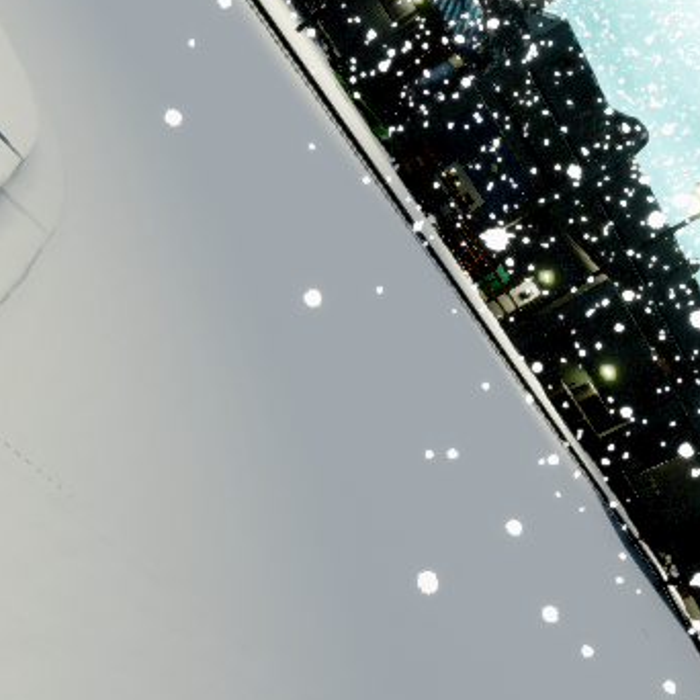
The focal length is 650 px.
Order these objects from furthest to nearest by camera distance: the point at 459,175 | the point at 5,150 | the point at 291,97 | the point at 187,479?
the point at 459,175 > the point at 291,97 > the point at 187,479 > the point at 5,150

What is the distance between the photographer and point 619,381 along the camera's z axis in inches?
1250

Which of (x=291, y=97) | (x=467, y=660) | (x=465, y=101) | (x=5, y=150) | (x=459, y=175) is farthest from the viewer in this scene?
(x=459, y=175)

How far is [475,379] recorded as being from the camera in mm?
15919

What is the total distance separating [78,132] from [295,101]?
11.1 m

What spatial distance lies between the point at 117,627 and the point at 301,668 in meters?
1.38

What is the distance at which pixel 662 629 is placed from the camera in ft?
71.8

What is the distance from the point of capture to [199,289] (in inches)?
202

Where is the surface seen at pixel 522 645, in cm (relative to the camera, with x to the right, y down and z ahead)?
(190, 320, 782)

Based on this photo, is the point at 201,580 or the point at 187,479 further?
the point at 187,479

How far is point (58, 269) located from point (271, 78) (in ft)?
37.1

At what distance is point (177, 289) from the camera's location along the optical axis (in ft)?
15.7

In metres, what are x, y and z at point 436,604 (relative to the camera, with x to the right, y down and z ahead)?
(0.75, 2.20, 6.16)

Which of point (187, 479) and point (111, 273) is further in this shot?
point (111, 273)

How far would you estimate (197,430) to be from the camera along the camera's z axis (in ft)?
13.4

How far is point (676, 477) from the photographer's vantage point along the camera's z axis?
26972 mm

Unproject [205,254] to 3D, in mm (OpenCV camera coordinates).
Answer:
(-1260, -848, 5589)

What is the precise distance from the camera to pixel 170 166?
19.3ft

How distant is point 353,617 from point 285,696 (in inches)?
44.8

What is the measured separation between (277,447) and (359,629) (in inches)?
51.8

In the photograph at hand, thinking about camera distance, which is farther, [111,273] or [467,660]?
[467,660]

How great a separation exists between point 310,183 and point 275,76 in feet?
14.9

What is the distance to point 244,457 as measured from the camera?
4.42 metres
